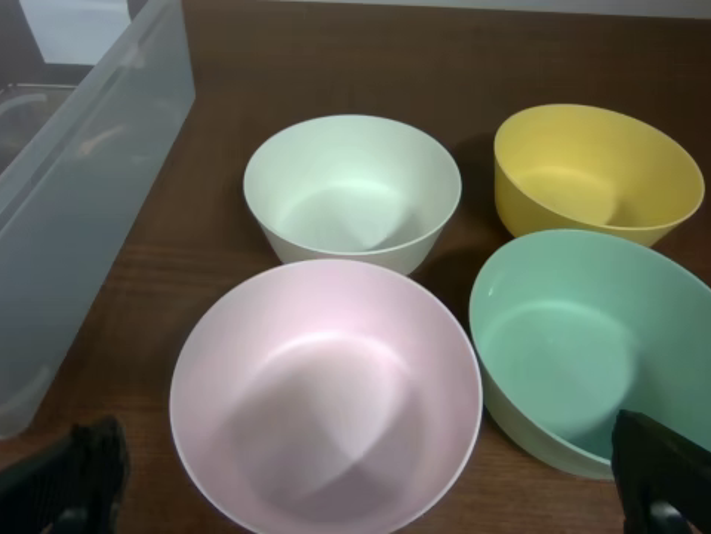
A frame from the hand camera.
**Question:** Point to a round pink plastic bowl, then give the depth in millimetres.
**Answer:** [326, 393], 228mm

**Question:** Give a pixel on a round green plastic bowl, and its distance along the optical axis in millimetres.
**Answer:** [606, 349], 249mm

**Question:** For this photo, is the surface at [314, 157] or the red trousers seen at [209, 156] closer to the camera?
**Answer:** can't see any red trousers

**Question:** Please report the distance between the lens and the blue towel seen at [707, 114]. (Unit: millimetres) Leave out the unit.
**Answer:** not in this picture

